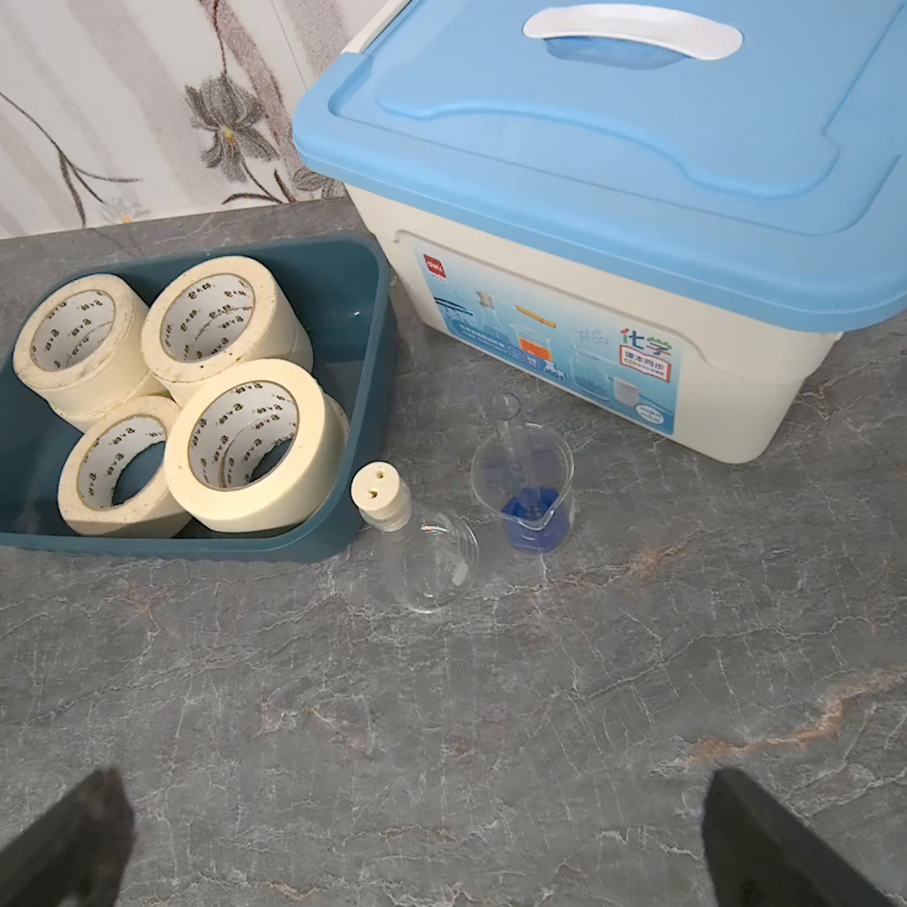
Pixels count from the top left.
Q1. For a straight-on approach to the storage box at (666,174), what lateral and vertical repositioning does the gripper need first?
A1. Right 10.7 cm, up 8.2 cm.

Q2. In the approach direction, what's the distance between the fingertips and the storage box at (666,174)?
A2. 21.7 cm.

